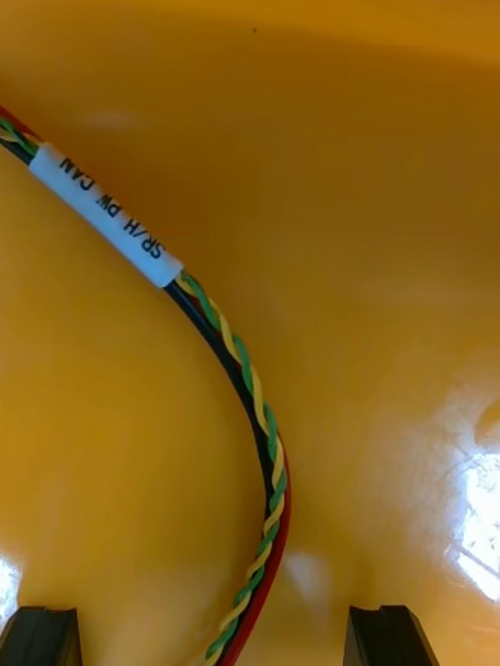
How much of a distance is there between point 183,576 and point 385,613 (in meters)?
0.034

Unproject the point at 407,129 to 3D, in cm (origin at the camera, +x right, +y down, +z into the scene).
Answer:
(2.2, -2.9, 8.5)

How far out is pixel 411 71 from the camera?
0.273ft

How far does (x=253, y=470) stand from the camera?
97 millimetres

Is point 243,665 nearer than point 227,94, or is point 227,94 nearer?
point 227,94

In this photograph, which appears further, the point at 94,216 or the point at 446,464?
the point at 446,464

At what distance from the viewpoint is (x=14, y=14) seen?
0.073 metres

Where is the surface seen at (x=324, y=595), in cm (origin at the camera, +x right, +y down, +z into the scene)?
(1.3, 4.7, 10.7)

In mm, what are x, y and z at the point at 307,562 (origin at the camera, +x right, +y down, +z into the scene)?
(10, 40, 104)

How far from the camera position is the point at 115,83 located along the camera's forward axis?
0.078 m

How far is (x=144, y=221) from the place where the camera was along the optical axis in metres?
0.084

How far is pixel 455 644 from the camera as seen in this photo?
11.4 cm

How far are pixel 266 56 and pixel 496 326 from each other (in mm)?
54

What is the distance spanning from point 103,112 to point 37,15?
0.55 inches

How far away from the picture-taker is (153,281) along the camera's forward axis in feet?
0.267

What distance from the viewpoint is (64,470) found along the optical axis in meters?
0.093

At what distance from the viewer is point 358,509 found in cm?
10.2

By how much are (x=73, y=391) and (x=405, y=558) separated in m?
0.065

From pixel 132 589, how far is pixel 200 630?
0.049ft

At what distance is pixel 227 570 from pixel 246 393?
3.4 centimetres
